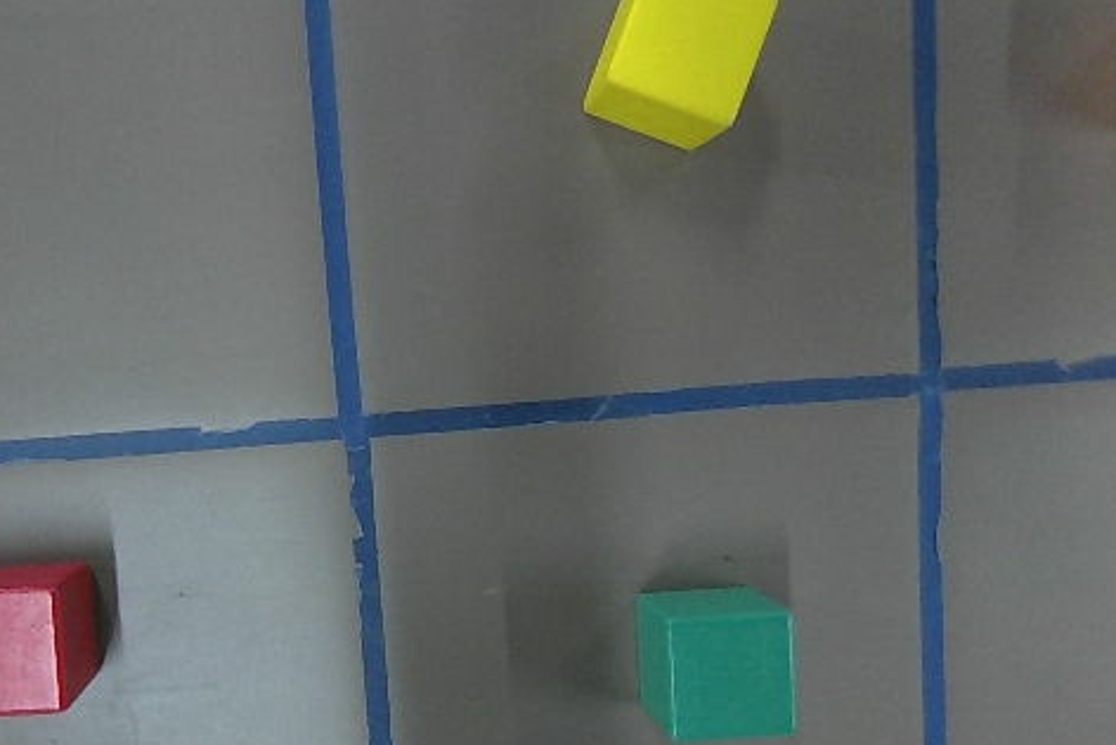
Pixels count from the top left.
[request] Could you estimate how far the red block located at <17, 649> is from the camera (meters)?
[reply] 0.388 m
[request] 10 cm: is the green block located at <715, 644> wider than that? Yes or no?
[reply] no
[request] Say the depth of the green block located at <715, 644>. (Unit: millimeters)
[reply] 405 mm
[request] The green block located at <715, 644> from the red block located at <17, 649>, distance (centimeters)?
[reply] 25.3 cm
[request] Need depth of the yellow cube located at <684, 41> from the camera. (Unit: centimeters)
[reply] 37.7 cm
